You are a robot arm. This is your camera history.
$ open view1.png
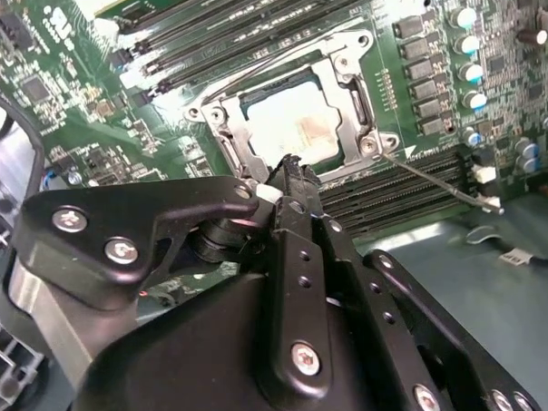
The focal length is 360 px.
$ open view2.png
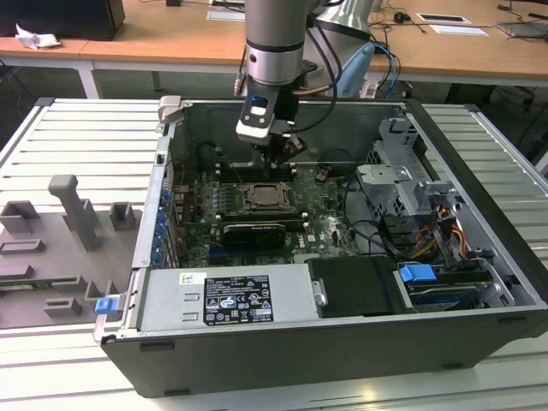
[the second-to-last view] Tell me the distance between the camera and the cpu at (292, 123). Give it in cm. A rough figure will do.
19 cm.
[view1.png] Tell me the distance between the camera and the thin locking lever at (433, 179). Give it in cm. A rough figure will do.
21 cm.
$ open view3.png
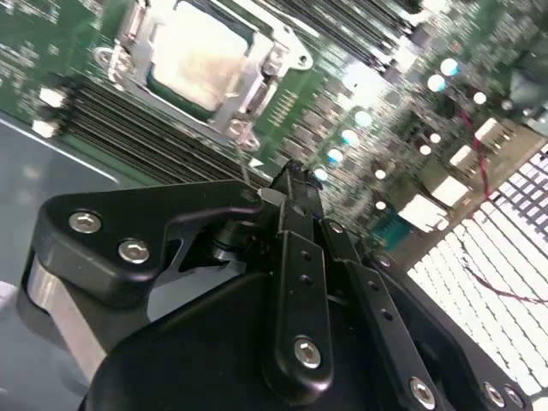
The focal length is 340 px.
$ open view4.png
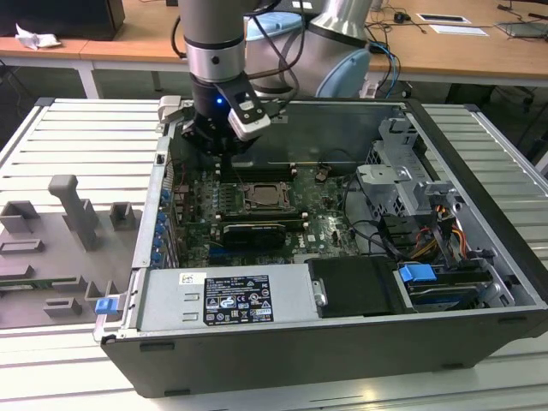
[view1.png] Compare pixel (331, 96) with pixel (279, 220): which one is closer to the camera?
Pixel (279, 220).
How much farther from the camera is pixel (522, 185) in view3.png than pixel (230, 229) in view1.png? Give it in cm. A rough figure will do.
5 cm.
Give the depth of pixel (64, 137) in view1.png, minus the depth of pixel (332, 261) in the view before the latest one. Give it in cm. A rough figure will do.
10 cm.
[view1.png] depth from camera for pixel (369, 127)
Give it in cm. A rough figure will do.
20 cm.
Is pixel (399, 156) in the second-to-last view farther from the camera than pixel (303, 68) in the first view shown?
Yes.
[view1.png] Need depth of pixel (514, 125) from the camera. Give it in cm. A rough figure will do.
19 cm.
